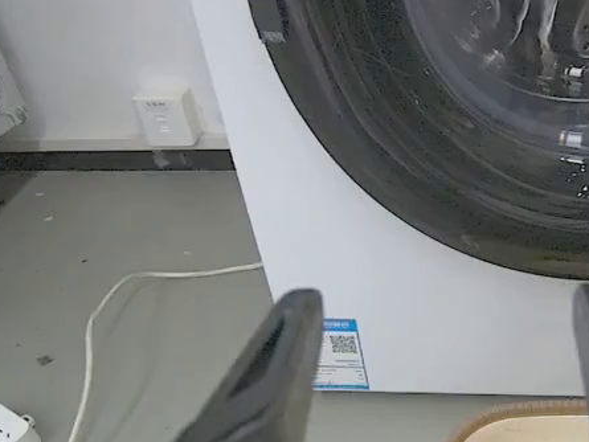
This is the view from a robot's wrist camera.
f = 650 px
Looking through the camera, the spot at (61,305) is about 41.3 inches away.
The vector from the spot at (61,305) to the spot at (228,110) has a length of 23.8 inches.
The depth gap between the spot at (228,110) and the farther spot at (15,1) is 26.5 inches.
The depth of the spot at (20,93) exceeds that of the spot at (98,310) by 12.6 inches.
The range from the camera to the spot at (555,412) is 19.6 inches.
